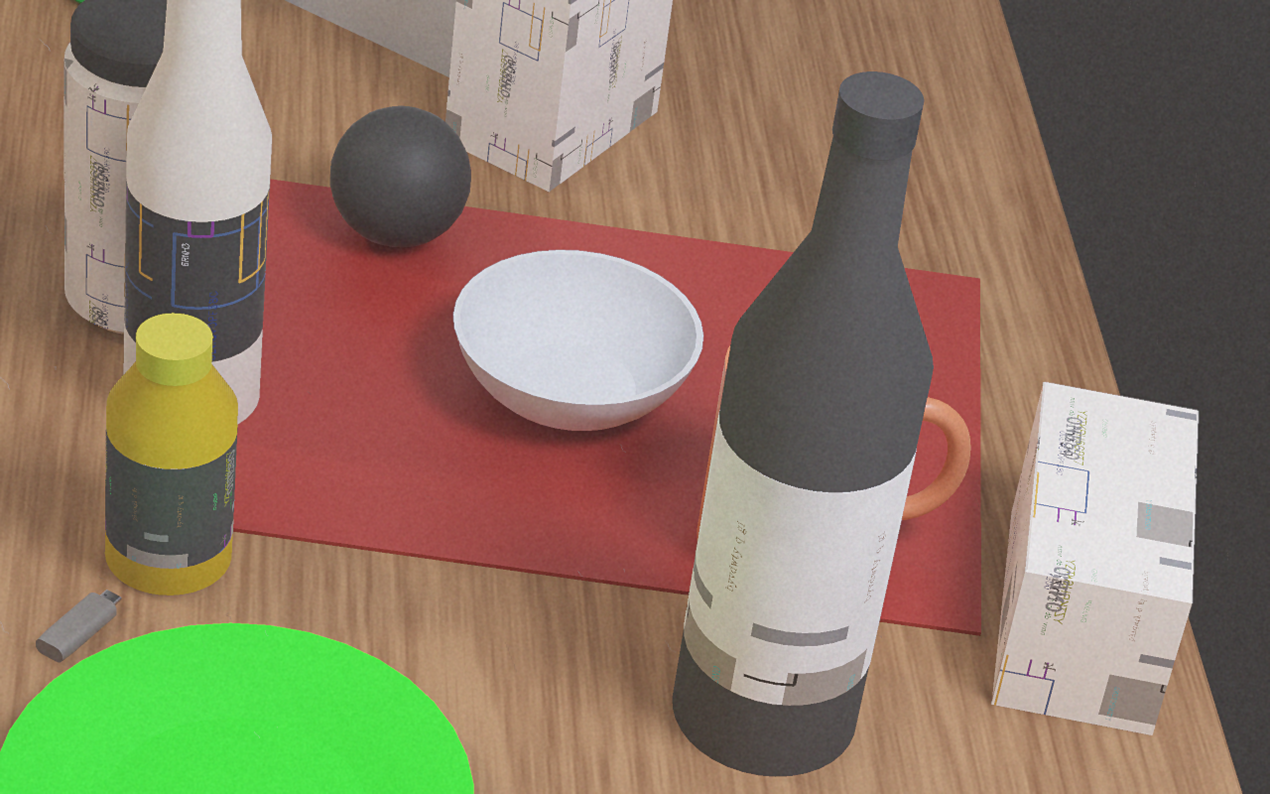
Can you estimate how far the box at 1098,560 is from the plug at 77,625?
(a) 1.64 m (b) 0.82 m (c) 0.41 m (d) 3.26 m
c

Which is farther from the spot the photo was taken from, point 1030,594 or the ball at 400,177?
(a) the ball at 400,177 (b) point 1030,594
a

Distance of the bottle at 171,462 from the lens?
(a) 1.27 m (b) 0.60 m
a

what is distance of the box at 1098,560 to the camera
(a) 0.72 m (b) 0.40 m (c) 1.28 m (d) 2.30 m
c

